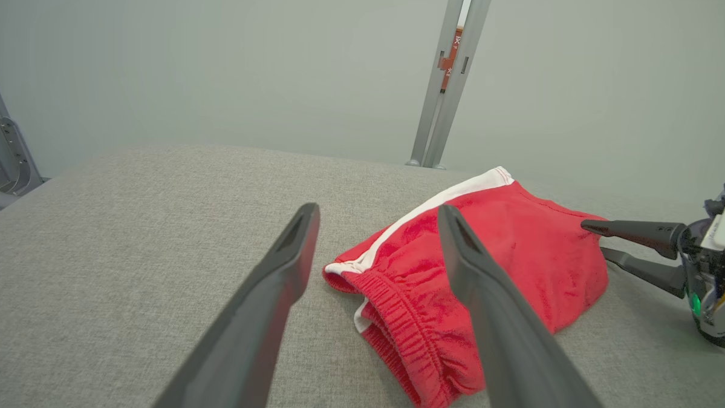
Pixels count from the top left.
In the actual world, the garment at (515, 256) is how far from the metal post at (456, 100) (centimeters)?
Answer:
Around 51.9 cm
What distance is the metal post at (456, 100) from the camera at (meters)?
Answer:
Around 0.676 m
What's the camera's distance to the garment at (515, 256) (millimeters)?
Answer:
Around 254 mm
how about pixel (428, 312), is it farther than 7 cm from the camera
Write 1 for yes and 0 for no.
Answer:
1
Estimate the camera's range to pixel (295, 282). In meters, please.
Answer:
Around 0.081 m
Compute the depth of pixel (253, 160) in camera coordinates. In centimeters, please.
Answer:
Around 39.4 cm
